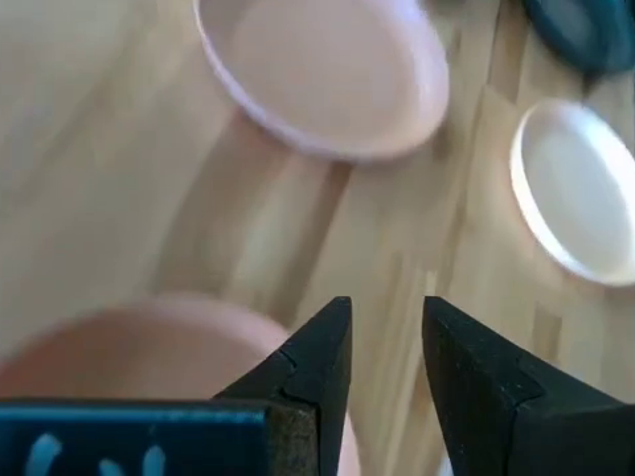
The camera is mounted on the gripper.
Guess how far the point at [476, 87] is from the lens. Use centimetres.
39.1 centimeters
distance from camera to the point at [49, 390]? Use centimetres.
19.4 centimeters
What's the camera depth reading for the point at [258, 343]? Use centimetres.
23.9 centimeters
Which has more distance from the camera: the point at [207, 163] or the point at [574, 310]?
the point at [574, 310]
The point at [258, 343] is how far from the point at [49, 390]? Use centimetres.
9.6 centimeters
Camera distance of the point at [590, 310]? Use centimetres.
35.5 centimeters
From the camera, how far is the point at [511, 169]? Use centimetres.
36.8 centimeters
